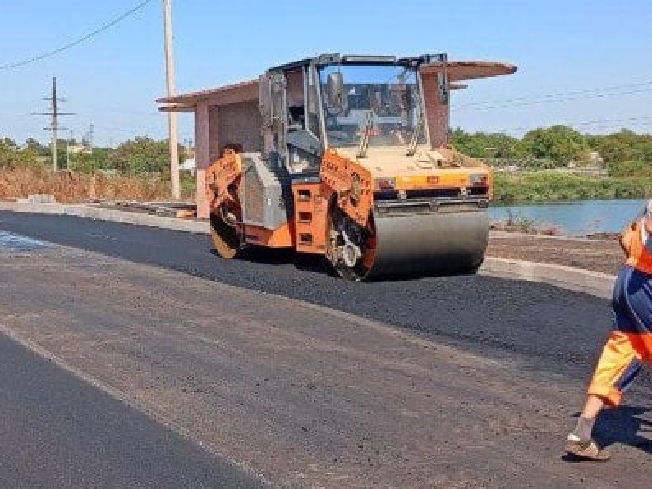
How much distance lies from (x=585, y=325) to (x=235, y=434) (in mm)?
4409

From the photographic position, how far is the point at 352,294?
37.0ft

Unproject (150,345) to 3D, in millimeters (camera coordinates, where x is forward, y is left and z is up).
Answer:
(8395, 1452, -834)

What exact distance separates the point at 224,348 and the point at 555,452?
3.55 m

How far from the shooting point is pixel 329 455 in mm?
5361

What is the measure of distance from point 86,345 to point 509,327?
368 cm

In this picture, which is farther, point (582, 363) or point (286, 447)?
point (582, 363)

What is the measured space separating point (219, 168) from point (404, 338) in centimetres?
744

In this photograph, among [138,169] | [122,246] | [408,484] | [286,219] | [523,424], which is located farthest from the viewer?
[138,169]

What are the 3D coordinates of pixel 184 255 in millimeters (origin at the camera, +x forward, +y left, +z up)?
(16182, 2246, -170)

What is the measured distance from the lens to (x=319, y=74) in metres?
12.8

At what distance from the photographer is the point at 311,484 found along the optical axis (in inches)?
192

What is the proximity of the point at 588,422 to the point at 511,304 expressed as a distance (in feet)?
17.2

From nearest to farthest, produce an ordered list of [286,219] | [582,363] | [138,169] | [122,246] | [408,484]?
[408,484] → [582,363] → [286,219] → [122,246] → [138,169]

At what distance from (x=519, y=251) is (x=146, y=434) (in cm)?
1029

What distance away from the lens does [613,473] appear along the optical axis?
501cm

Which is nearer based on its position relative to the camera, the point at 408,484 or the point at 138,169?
the point at 408,484

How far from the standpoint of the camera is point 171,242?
61.4 ft

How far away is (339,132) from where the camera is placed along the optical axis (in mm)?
12840

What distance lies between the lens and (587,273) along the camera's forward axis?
11.1m

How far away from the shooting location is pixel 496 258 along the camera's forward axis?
13240 millimetres

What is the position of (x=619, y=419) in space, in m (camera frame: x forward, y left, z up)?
(6.02, -1.73, -1.03)

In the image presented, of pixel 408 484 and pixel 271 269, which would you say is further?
pixel 271 269
